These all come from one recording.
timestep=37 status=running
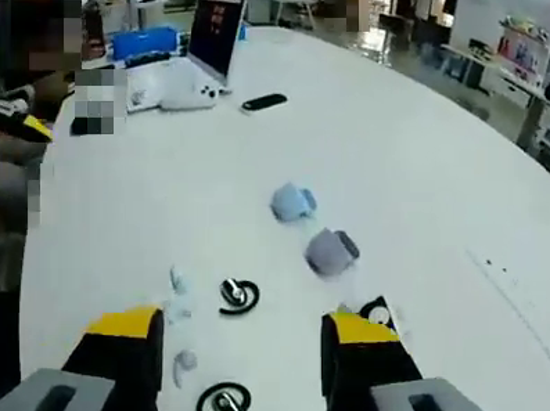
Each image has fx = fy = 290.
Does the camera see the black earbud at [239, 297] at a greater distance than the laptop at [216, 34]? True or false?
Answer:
false
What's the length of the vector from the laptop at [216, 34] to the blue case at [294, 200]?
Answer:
Going straight from the laptop at [216, 34] to the blue case at [294, 200] covers 53.8 cm.
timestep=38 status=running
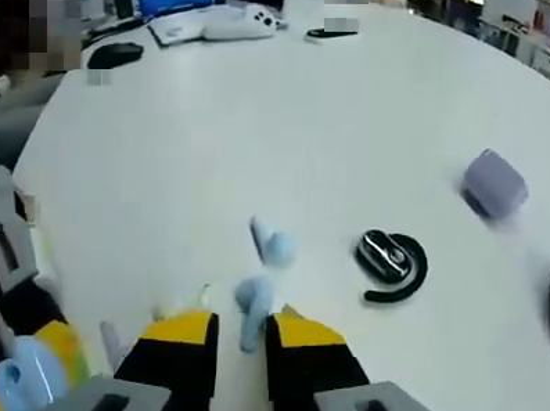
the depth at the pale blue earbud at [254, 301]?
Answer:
The pale blue earbud at [254, 301] appears at a camera distance of 13.3 cm.
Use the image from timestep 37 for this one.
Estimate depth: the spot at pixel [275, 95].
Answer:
The spot at pixel [275, 95] appears at a camera distance of 65.0 cm.
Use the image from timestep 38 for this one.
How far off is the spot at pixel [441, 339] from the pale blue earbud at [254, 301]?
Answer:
Between the pale blue earbud at [254, 301] and the spot at pixel [441, 339], the distance is 9.6 cm.
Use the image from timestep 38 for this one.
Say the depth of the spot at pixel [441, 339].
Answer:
The depth at the spot at pixel [441, 339] is 11.7 cm.
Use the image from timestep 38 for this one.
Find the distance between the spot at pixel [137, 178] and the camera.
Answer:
Seen from the camera, the spot at pixel [137, 178] lies at a depth of 19.4 cm.
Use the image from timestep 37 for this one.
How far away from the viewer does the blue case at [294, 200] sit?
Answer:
The distance from the camera to the blue case at [294, 200] is 37.9 cm.
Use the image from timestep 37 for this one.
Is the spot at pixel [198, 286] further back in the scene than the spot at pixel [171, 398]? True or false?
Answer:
true
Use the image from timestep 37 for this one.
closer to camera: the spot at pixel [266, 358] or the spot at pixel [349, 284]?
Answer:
Of the two, the spot at pixel [266, 358] and the spot at pixel [349, 284], the one nearest the camera is the spot at pixel [266, 358].
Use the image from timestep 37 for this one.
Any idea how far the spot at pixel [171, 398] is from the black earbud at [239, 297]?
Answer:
The distance separating the spot at pixel [171, 398] and the black earbud at [239, 297] is roughly 12.5 cm.
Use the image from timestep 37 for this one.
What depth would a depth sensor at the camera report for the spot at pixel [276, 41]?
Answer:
Along the camera's viewing axis, the spot at pixel [276, 41] is 116.5 cm out.
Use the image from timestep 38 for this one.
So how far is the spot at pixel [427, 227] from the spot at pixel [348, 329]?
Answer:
Straight-line distance, the spot at pixel [427, 227] to the spot at pixel [348, 329]: 8.5 cm.
